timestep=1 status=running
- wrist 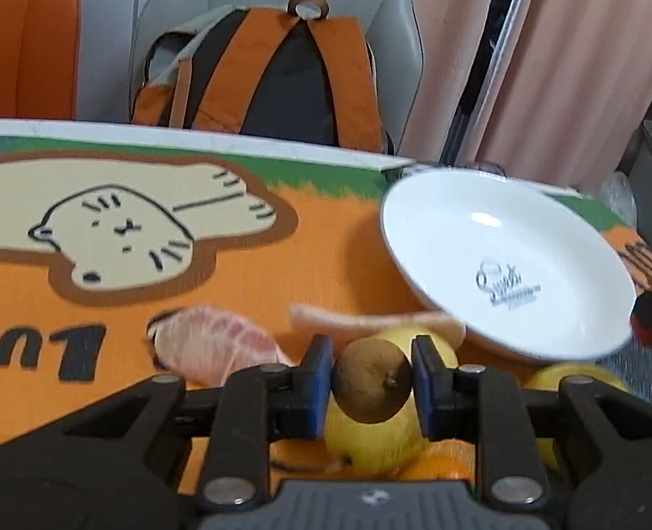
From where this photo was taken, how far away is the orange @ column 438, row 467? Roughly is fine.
20 cm
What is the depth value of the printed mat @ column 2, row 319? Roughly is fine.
25 cm
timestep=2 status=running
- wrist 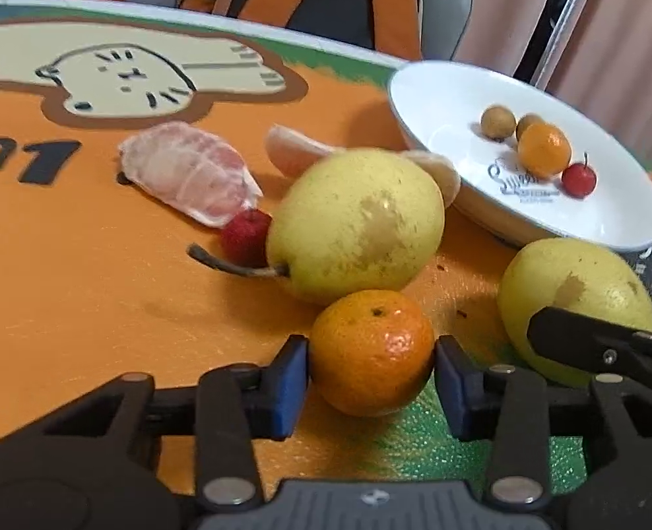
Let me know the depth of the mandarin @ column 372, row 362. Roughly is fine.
13 cm
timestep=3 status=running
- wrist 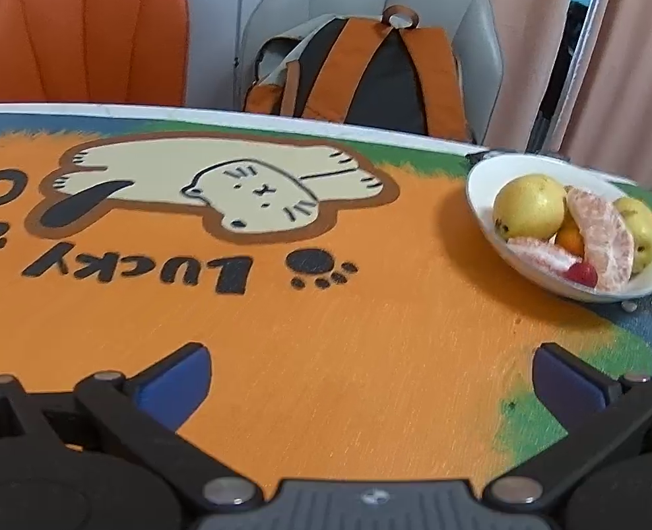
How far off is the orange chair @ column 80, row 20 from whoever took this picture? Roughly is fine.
86 cm
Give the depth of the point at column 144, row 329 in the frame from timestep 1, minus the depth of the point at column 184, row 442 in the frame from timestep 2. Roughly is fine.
12 cm
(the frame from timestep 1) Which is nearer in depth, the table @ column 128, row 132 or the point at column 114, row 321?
the point at column 114, row 321
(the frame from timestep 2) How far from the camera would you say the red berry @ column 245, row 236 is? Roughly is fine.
20 cm
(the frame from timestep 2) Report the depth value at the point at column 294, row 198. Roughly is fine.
18 cm
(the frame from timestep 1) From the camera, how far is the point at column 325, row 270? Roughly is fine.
34 cm
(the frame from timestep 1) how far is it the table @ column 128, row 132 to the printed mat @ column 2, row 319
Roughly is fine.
24 cm
